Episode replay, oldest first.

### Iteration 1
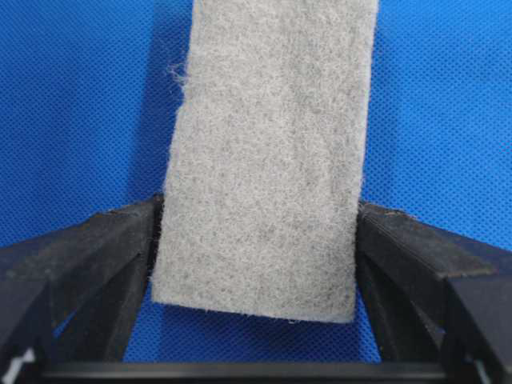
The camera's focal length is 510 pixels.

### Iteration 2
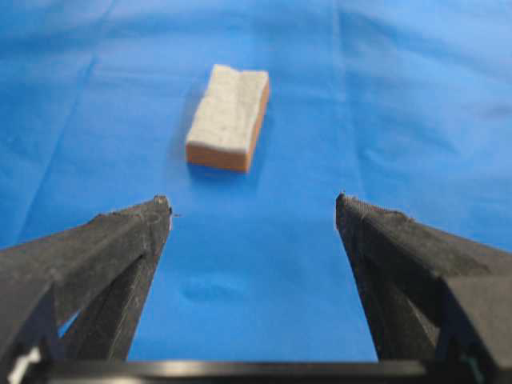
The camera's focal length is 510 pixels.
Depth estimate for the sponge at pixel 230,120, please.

~453 mm.

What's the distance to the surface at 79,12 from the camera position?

~588 mm.

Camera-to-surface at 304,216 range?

~423 mm.

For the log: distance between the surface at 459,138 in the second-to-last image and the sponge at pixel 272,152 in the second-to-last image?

~72 mm.

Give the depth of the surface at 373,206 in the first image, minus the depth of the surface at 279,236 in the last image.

-265 mm.

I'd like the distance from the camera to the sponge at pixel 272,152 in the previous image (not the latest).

~138 mm.

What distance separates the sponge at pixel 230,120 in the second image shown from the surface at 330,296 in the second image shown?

~178 mm.

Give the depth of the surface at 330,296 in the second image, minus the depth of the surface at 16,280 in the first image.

284 mm.

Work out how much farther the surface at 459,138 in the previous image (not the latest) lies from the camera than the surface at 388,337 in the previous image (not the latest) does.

~44 mm.

